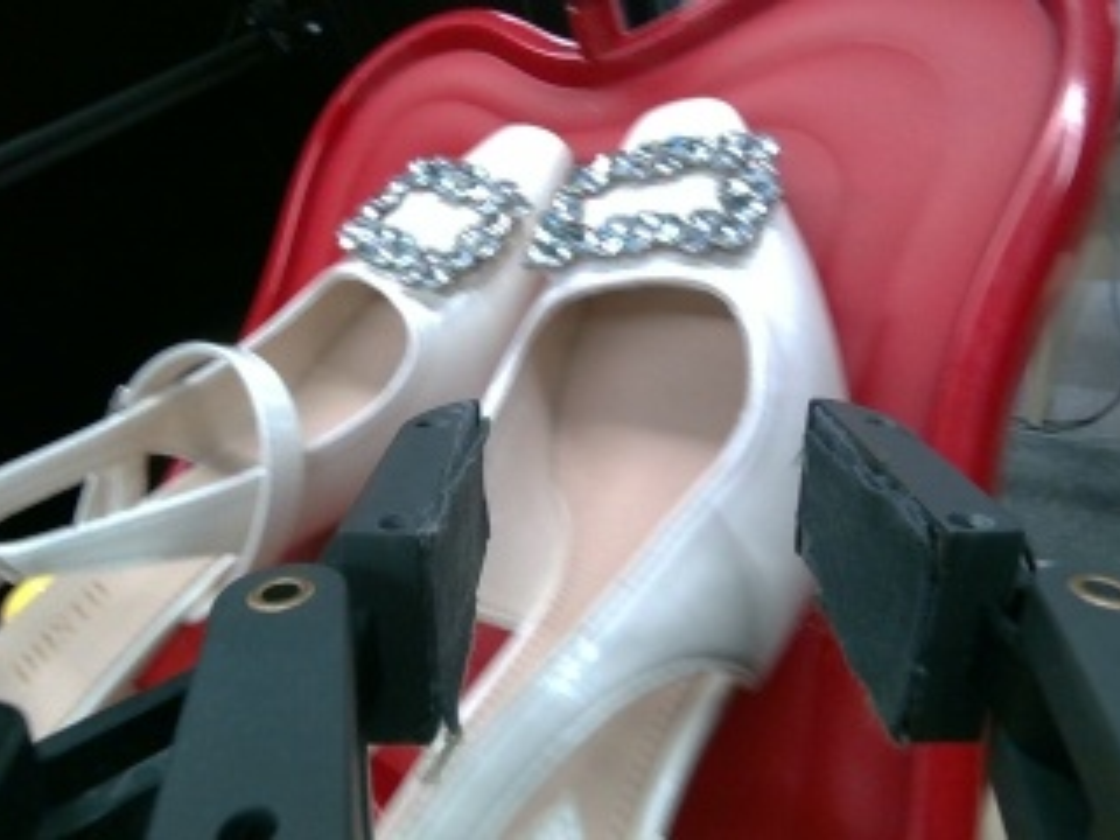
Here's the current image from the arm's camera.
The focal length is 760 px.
Q1. hey, in this photo is the sparkling buckle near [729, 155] on the left or right side of the shoe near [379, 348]?
(1) right
(2) left
A1. 1

Q2. The shoe remains still. In the picture, must the sparkling buckle travel down or up to get to it?
(1) down
(2) up
A2. 1

